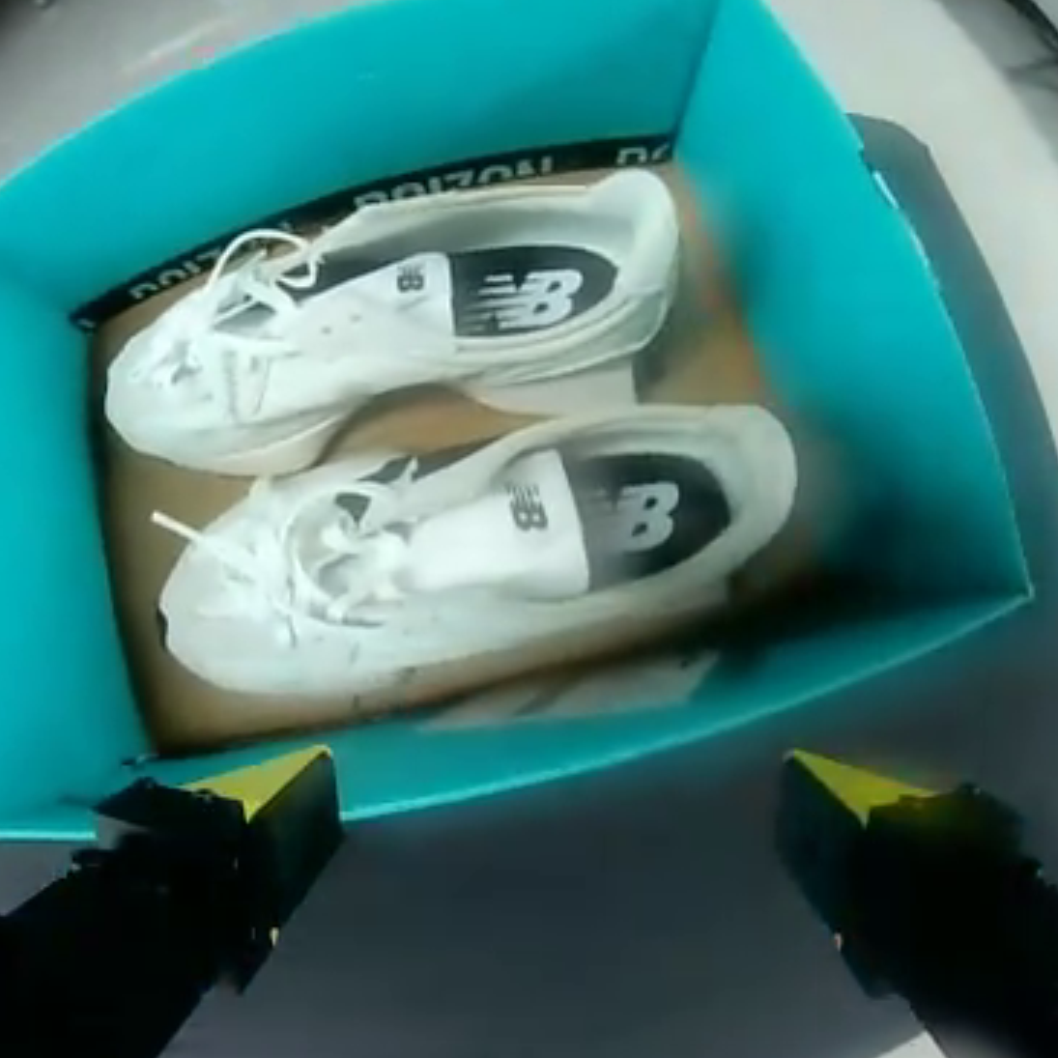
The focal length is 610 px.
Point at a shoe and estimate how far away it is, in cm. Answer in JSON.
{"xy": [363, 575], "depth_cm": 21.7}
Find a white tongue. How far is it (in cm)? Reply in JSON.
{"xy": [517, 534], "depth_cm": 21.4}
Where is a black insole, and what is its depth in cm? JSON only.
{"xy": [653, 505], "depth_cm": 26.4}
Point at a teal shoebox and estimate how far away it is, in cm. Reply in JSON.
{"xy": [459, 85], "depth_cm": 22.5}
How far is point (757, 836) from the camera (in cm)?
30.2
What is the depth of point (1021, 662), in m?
0.32
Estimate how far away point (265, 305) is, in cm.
21.5
